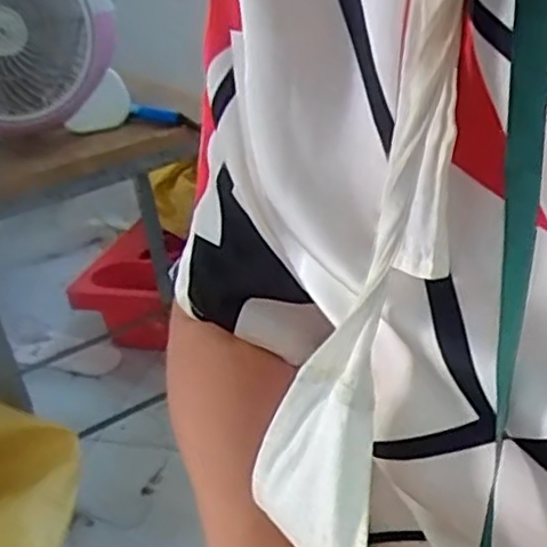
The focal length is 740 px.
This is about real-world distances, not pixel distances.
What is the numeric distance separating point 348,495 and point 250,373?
5.62 inches

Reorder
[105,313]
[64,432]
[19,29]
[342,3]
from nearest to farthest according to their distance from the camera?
[342,3] → [19,29] → [64,432] → [105,313]

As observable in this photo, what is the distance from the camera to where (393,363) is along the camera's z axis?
237mm

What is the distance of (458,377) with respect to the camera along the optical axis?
211 mm

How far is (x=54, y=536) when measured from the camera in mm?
774

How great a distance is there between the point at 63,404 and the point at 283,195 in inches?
42.06

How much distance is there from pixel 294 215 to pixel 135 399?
44.33 inches

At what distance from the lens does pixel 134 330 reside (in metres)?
1.340

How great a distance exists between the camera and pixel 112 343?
4.393 feet

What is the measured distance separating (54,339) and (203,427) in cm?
121.0

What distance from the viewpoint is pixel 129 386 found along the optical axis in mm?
1330

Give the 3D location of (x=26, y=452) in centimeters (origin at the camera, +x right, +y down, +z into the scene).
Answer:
(-31.7, 23.3, 95.8)

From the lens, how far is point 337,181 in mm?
249

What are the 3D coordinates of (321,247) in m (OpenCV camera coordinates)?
(0.016, -0.008, 0.247)

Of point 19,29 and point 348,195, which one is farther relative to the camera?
point 19,29

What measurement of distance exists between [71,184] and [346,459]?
0.707 meters

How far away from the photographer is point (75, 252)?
1868 millimetres

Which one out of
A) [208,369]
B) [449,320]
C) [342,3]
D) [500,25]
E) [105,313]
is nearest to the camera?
[500,25]

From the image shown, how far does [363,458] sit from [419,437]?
0.024 m

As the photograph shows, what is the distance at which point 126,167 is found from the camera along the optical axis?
3.002 feet

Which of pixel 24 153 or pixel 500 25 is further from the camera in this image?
pixel 24 153

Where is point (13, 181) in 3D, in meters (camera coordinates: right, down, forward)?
(-0.295, -0.102, 0.884)

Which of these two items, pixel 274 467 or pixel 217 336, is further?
pixel 217 336
